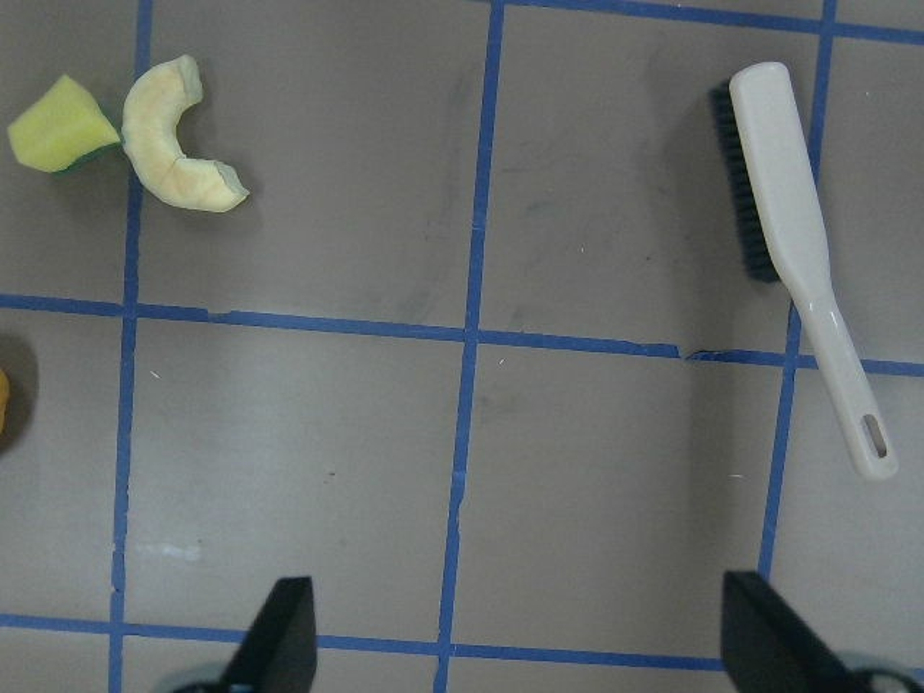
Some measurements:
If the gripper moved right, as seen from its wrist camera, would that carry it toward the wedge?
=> no
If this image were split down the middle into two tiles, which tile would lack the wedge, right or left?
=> right
